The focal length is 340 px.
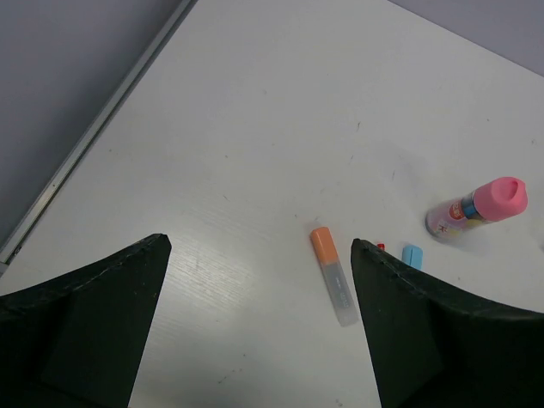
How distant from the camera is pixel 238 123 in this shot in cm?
45.0

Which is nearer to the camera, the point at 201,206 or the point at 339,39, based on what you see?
the point at 201,206

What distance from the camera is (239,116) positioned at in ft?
1.486

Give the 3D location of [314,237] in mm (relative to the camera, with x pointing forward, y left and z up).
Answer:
(406, -52, -40)

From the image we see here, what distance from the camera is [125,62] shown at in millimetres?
469

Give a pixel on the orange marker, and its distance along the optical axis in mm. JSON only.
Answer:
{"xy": [333, 276], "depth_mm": 405}

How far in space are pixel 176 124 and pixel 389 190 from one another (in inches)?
11.64

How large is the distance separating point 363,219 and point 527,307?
24.8 cm

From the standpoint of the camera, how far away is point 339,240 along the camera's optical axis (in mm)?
423

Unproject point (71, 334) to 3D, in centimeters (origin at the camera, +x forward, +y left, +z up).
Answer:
(7.9, 4.8, -3.1)

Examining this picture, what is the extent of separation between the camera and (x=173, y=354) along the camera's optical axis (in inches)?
13.92

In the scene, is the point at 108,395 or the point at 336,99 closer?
the point at 108,395

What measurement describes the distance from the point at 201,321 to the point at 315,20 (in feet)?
1.552

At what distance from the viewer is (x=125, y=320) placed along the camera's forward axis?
109 mm

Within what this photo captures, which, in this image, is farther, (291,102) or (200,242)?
(291,102)

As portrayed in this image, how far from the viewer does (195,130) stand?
1.430 feet

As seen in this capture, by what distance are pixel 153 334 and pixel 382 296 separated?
0.316 meters

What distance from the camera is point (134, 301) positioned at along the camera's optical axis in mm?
115
